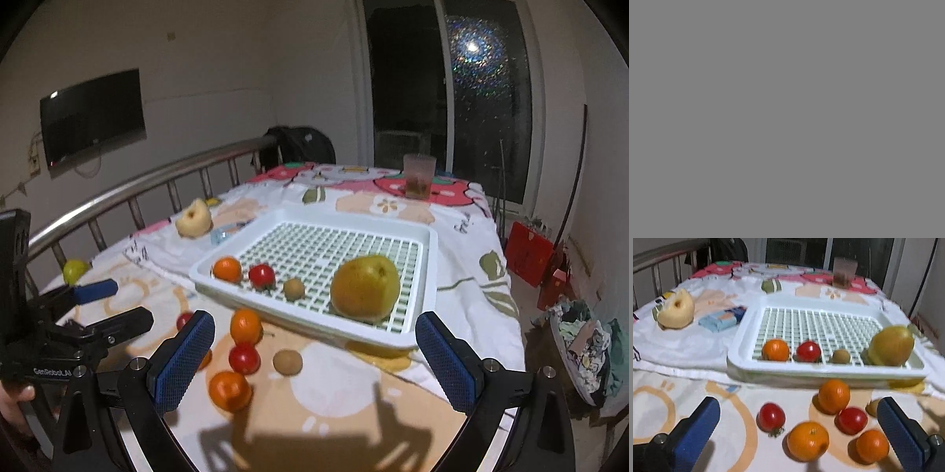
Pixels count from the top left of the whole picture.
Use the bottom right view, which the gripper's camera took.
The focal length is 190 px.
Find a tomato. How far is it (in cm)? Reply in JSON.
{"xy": [808, 350], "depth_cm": 26.4}
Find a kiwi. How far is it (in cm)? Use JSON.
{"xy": [840, 356], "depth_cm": 27.0}
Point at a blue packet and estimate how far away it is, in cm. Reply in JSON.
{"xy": [722, 319], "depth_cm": 34.4}
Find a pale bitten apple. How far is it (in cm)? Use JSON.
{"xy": [676, 313], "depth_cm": 30.4}
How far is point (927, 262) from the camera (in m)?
1.664
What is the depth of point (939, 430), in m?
0.198
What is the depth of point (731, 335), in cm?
31.2
